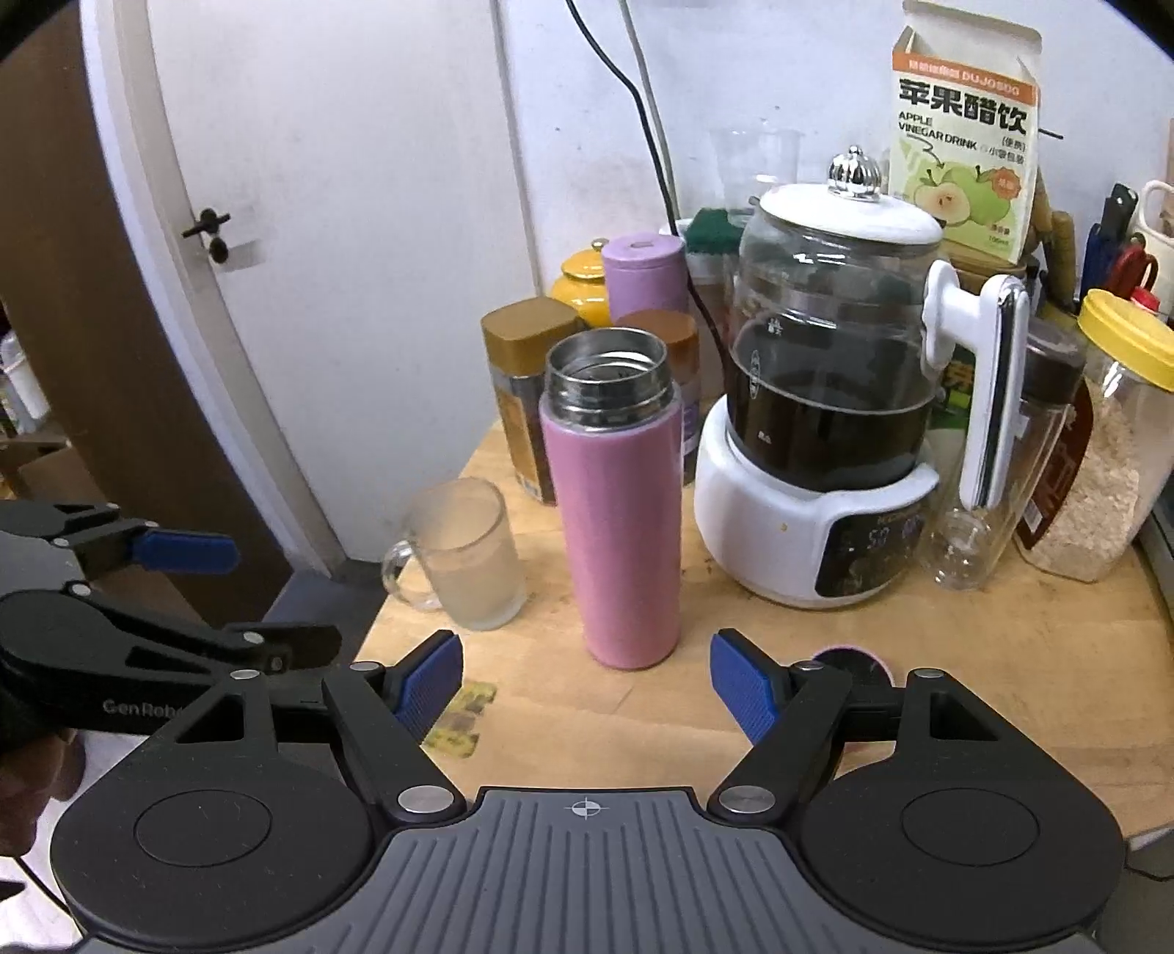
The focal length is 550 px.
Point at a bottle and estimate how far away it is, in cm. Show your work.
Location: (618, 526)
Edge pixels: (558, 498), (681, 498)
Size in pixels = 681 − 558 = 123 px
Actual size ≈ 5.8 cm
Depth = focal length × actual size / size in pixels = 550 × 5.8 / 123 = 25.9 cm
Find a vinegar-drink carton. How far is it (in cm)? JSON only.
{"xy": [964, 132], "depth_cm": 22.9}
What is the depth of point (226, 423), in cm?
94.8
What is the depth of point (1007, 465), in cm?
21.8
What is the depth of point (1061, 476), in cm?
29.5
